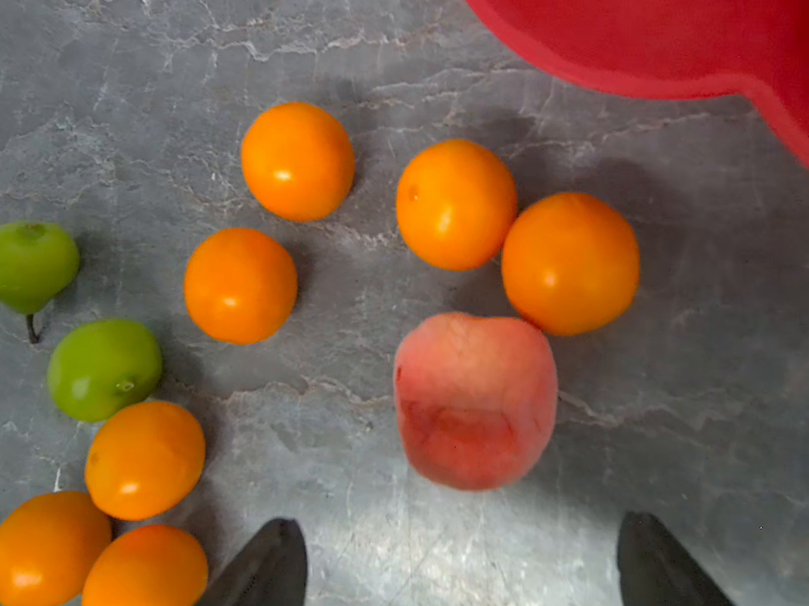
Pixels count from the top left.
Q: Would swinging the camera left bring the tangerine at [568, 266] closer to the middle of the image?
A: no
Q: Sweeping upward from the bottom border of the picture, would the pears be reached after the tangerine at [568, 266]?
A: no
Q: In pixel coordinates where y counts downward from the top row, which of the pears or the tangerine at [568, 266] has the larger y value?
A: the pears
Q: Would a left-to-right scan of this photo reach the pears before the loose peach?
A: yes
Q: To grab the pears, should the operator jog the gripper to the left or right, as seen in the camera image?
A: left
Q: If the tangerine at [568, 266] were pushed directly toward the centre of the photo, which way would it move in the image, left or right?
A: left
